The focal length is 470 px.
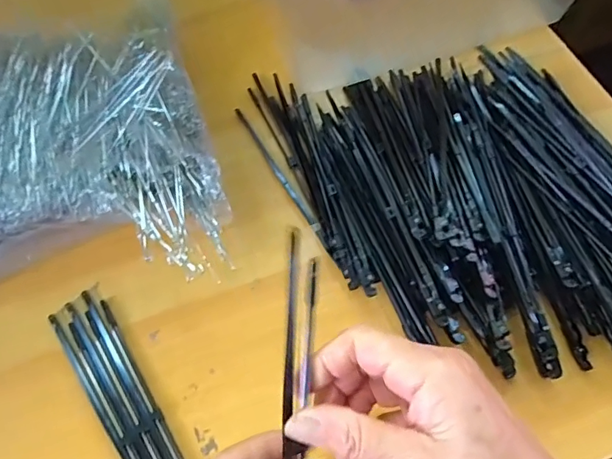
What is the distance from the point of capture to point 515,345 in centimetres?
31.1

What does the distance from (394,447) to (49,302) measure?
0.342 meters

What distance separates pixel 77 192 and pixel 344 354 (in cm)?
22.2

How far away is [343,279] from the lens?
330 mm

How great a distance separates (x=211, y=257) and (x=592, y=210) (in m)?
0.266

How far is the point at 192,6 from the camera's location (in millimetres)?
472

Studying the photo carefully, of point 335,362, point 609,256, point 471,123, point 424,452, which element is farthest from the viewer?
point 471,123

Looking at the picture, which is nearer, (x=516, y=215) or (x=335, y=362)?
(x=335, y=362)

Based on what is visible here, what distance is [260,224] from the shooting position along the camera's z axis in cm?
35.5

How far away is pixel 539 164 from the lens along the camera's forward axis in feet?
1.127

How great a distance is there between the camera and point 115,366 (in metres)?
0.315

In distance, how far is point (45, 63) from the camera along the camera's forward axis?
37.3 centimetres

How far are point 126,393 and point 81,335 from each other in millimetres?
54

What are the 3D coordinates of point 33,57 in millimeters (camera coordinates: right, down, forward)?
(-216, -136, 374)

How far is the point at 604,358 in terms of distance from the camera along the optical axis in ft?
0.995

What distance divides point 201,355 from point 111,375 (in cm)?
6.0

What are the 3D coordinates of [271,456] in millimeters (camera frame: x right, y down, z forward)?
(-17, 110, 230)

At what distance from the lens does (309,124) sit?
1.281 ft

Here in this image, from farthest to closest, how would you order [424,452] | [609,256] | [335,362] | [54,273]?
[54,273]
[609,256]
[335,362]
[424,452]

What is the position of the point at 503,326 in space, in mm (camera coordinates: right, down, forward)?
(122, 60, 292)

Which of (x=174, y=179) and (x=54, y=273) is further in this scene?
(x=54, y=273)

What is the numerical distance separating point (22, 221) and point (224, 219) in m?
0.134
